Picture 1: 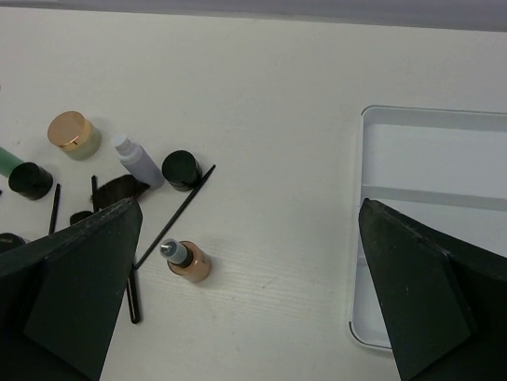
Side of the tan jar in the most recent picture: left.
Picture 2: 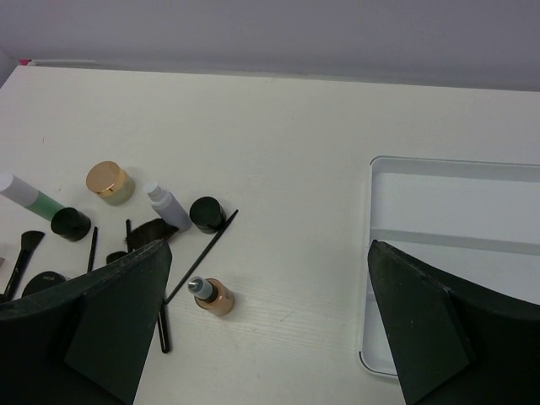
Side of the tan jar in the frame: left.
